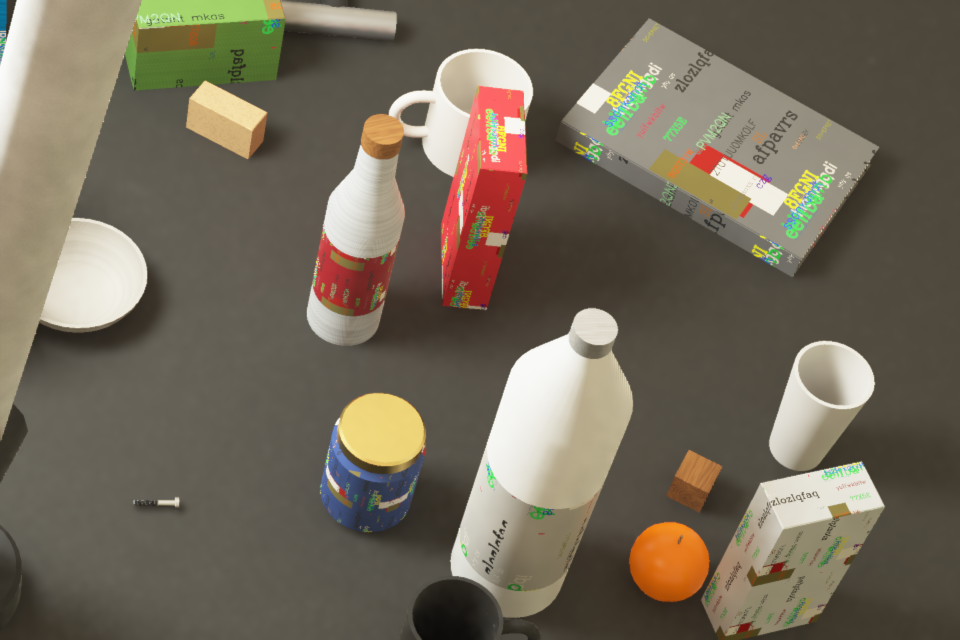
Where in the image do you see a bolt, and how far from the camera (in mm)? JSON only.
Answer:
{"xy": [158, 503], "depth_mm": 1692}

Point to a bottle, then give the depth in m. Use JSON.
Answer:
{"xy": [359, 240], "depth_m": 1.714}

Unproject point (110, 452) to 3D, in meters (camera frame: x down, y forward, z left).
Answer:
(0.102, 1.720, 0.283)

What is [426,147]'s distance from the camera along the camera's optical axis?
77.03 inches

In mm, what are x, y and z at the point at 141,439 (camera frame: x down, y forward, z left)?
(92, 1732, 261)

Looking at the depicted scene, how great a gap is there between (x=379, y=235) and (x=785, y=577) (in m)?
0.40

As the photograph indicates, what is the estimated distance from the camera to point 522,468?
5.079ft

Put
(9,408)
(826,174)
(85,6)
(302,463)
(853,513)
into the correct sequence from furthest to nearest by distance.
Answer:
(826,174) > (302,463) > (853,513) > (9,408) > (85,6)

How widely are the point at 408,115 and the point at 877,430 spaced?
1.620ft

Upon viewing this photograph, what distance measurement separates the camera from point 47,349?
1.77 meters

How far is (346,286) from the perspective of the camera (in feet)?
5.77

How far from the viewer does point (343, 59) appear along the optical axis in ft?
6.60

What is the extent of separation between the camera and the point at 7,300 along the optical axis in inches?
50.68

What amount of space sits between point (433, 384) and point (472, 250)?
0.370 ft

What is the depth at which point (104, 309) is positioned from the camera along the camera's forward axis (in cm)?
179.4

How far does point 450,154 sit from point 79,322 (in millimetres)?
359

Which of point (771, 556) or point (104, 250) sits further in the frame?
point (104, 250)

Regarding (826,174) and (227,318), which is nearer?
(227,318)

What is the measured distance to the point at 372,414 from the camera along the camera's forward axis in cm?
166.7
